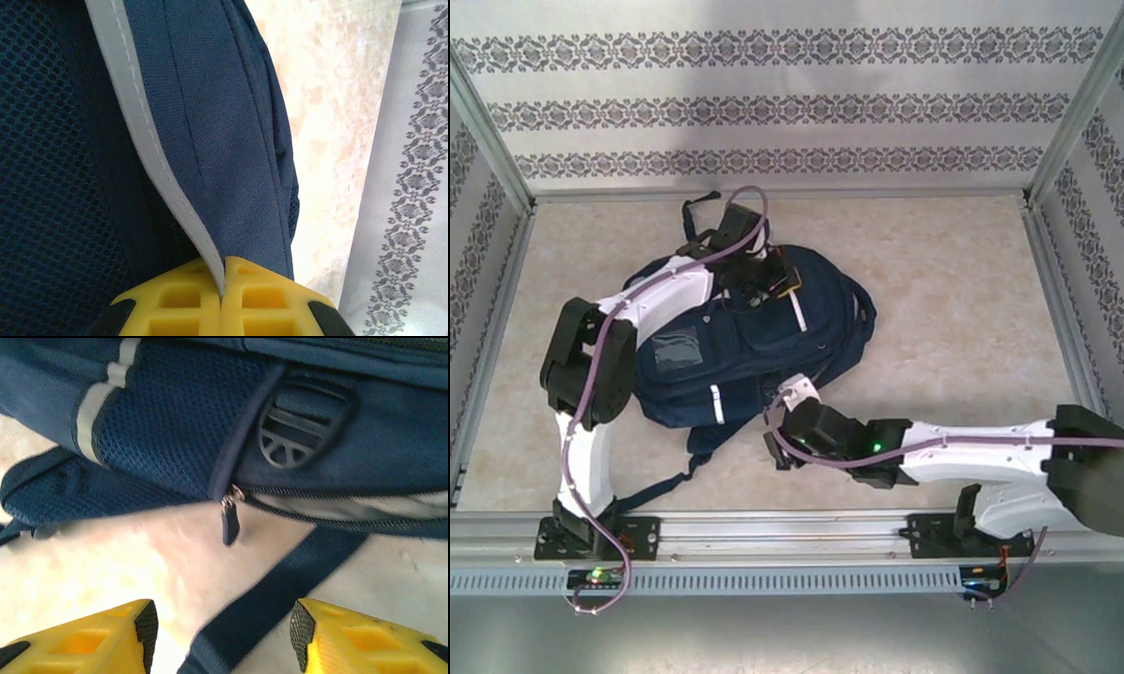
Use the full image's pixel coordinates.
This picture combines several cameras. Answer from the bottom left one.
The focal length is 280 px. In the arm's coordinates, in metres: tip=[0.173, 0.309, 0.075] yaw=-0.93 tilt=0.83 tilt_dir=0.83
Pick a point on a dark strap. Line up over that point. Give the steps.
Dark strap: at (281, 590)
Spot straight below the gripper: (248, 612)
Error right in the picture: about 0.018 m
Error up in the picture: about 0.011 m
Picture right, in the arm's axes = (cos(yaw), sin(yaw)) = (cos(-0.93), sin(-0.93)) = (0.598, -0.802)
Picture up, in the arm's axes = (-sin(yaw), cos(yaw)) = (0.802, 0.598)
Move = error right * picture right + error up * picture up = 0.018 * (0.598, -0.802) + 0.011 * (0.802, 0.598) = (0.020, -0.008) m
New position = tip + move = (0.173, 0.309) + (0.020, -0.008) = (0.193, 0.301) m
Length of the move = sqrt(0.020^2 + (-0.008)^2) = 0.022 m
Already lined up (within 0.02 m)? 0.022 >= 0.02, so no
